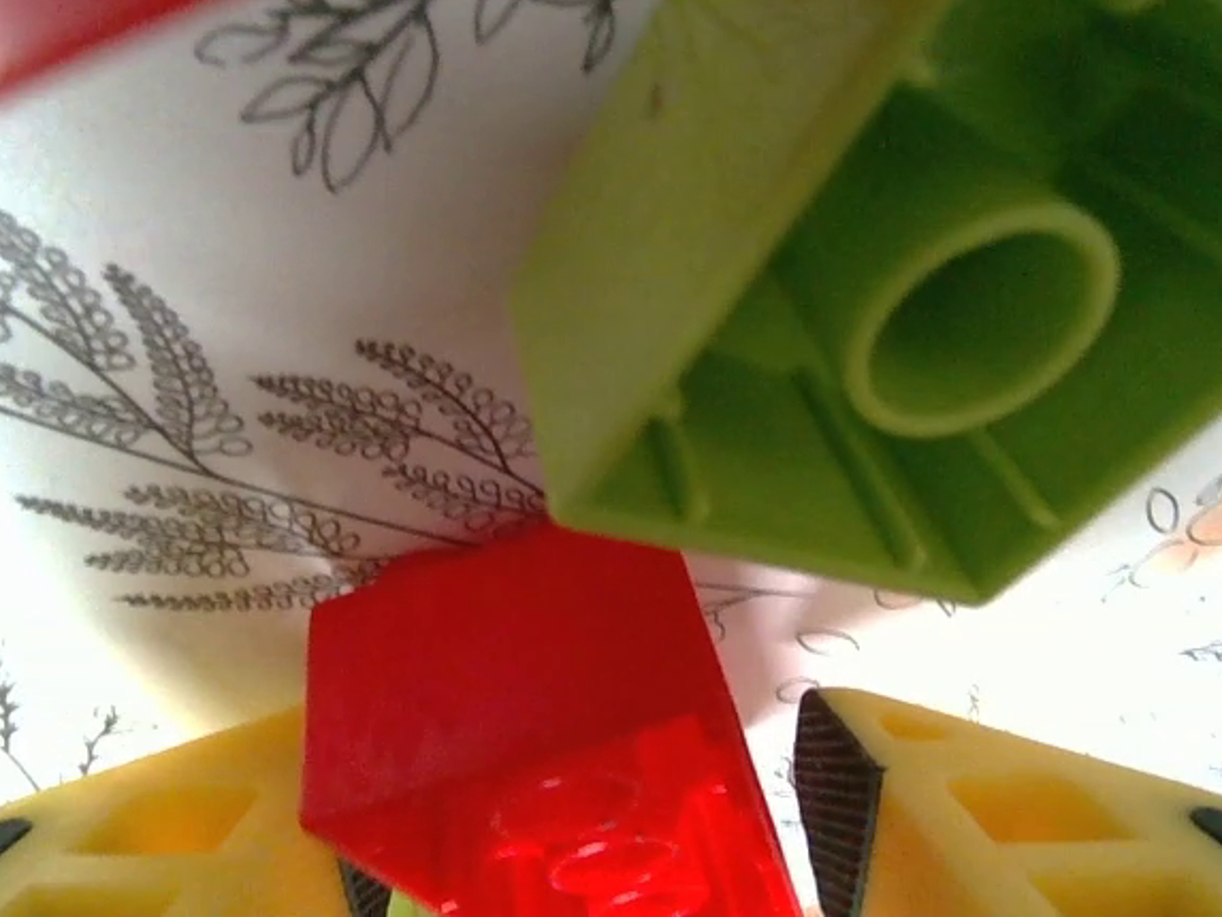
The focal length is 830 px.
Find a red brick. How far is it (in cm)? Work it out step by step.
Position in the image: (506, 728)
Edges: (306, 719), (738, 719)
Size in pixels = 738 − 306 = 432 px
True size ≈ 3.2 cm
Distance = focal length × true size / size in pixels = 830 × 3.2 / 432 = 6.1 cm
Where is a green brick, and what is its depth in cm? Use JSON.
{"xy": [847, 256], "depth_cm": 3.8}
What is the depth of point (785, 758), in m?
0.082
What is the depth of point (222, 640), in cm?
7.9
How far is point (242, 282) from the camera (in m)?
0.054
